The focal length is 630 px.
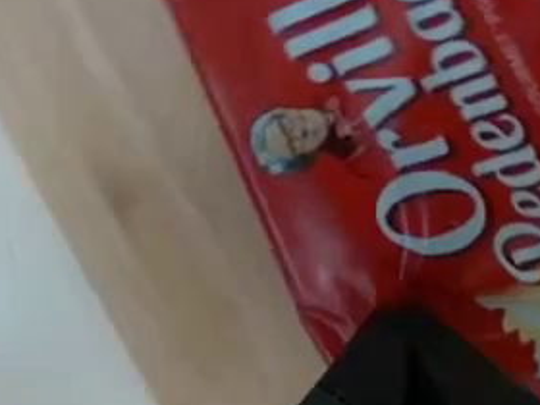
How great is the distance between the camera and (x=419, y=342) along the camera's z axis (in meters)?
0.087

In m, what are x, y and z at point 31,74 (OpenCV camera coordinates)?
(-0.039, -0.021, 0.109)

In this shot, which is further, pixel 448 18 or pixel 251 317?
pixel 251 317

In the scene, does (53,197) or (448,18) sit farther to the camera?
(53,197)

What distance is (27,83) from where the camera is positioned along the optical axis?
4.30 inches

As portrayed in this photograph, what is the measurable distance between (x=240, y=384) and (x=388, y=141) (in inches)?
2.05

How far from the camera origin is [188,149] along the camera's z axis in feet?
0.350

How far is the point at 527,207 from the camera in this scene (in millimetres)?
87

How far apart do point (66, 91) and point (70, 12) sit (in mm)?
13

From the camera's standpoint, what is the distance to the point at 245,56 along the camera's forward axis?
0.306ft

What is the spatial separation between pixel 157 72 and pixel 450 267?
0.056 metres

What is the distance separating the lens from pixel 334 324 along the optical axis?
10.1cm

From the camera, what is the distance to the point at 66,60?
0.107m

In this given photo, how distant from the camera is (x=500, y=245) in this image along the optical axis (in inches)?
3.52

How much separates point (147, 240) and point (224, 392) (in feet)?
0.100

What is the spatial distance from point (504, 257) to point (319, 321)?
1.23 inches

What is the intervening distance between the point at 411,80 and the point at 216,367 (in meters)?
0.061

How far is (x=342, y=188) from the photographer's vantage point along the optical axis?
94 millimetres

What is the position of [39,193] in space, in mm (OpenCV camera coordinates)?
(-39, -1, 112)

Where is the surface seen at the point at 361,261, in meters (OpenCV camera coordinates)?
(0.014, 0.009, 0.096)
